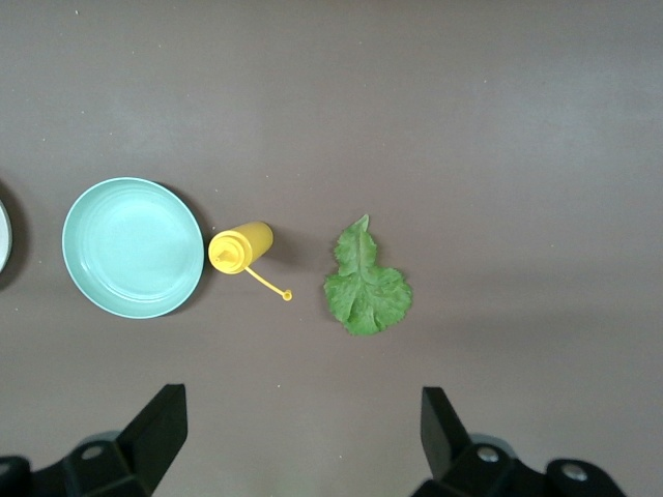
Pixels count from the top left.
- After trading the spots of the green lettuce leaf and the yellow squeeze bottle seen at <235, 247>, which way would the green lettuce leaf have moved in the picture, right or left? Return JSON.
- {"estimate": "left"}
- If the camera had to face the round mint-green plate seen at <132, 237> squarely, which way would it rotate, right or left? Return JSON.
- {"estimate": "left"}
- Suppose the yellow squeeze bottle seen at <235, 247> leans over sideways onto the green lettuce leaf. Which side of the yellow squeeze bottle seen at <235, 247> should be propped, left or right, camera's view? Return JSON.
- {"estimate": "right"}
